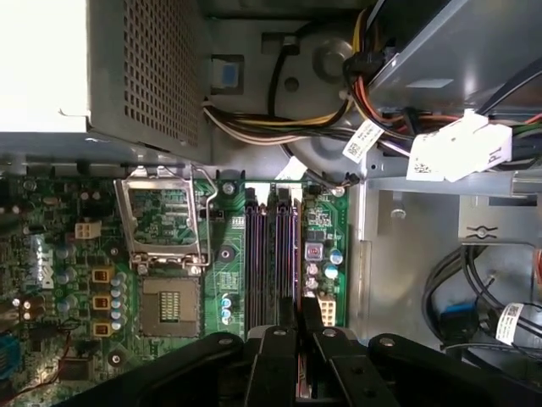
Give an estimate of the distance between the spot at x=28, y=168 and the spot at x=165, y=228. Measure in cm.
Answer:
10cm
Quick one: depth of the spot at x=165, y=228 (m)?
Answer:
0.22m
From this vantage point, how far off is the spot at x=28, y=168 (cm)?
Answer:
22cm
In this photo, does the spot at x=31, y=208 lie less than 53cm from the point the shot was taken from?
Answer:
Yes
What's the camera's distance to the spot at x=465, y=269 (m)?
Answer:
0.22m
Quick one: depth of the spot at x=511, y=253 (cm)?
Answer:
24cm
